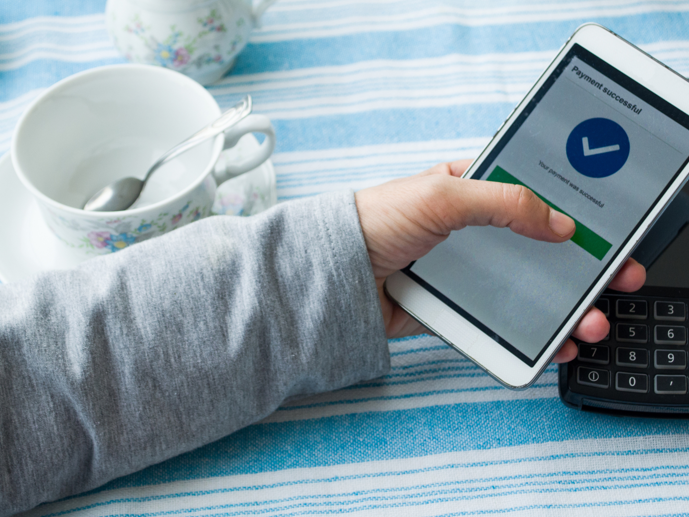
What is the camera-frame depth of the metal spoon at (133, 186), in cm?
38.8
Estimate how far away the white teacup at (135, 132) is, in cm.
39.0
